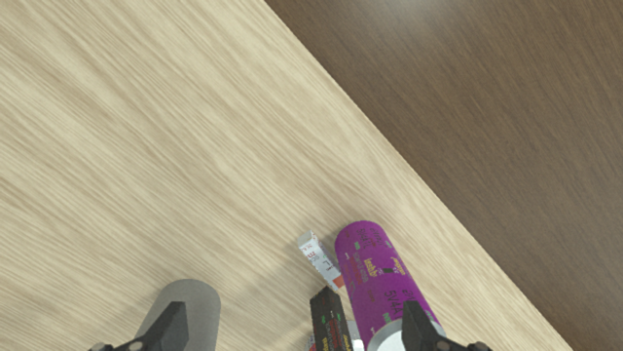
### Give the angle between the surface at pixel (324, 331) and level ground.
90 deg

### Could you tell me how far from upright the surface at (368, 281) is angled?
0 deg

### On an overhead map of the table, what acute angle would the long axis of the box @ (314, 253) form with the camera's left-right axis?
55 deg

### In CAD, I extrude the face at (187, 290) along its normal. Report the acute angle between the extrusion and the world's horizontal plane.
4 deg

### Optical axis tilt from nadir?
21 deg

